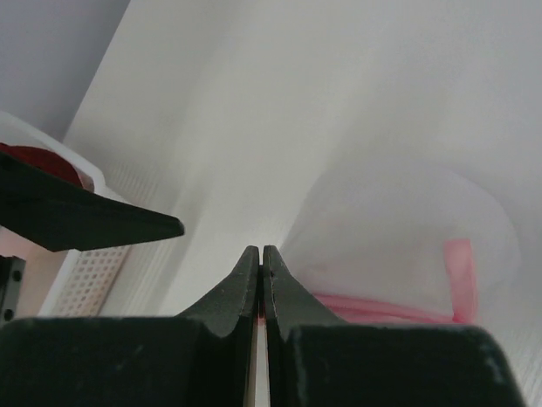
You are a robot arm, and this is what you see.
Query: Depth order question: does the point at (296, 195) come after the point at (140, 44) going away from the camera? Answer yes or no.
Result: no
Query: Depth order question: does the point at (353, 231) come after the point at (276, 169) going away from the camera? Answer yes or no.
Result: no
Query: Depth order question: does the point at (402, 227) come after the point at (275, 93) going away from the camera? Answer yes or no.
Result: no
